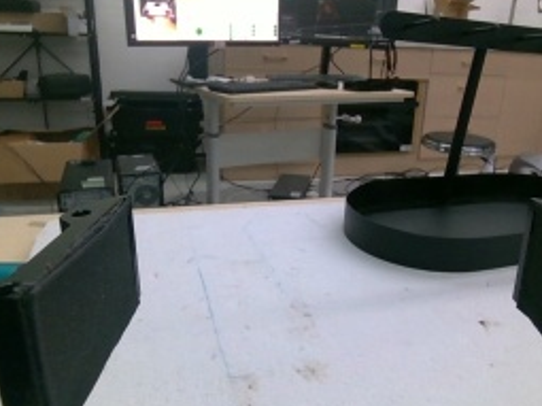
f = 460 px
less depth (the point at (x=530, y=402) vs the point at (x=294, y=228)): point at (x=530, y=402)
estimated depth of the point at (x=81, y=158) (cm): 240
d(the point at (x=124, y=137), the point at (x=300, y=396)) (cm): 271
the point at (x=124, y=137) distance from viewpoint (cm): 275
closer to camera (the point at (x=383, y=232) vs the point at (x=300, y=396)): point at (x=300, y=396)
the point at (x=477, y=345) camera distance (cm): 28
